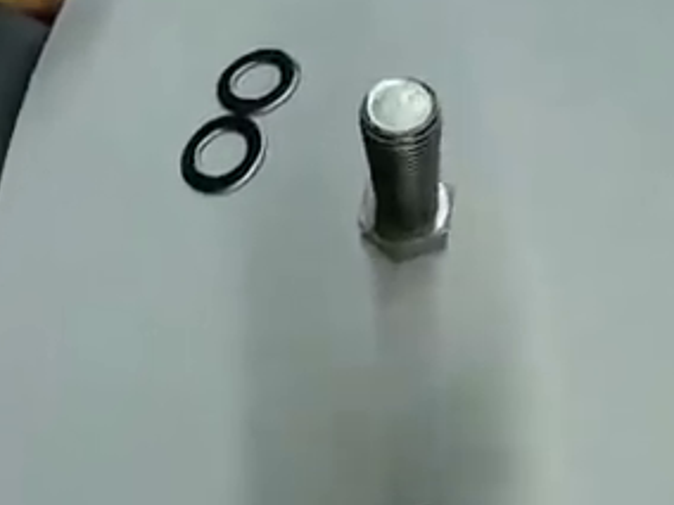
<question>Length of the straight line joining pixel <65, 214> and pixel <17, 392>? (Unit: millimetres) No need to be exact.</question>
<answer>80 mm</answer>
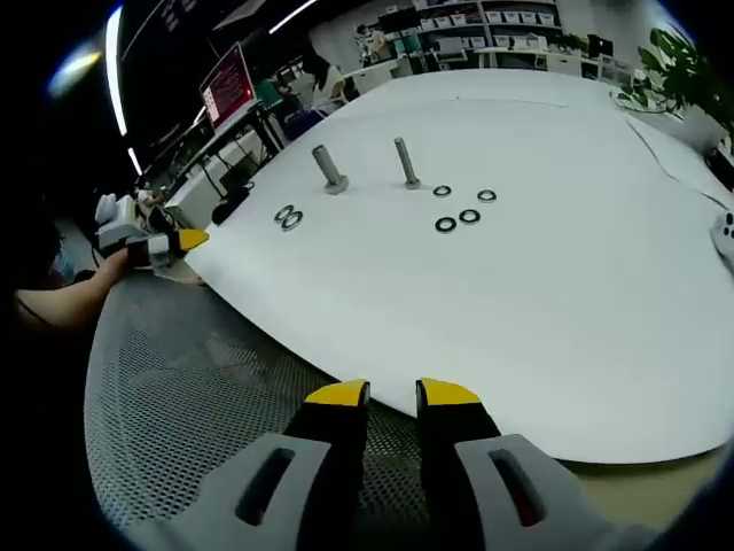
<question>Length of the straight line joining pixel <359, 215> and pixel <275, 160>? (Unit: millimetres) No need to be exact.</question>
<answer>504 mm</answer>
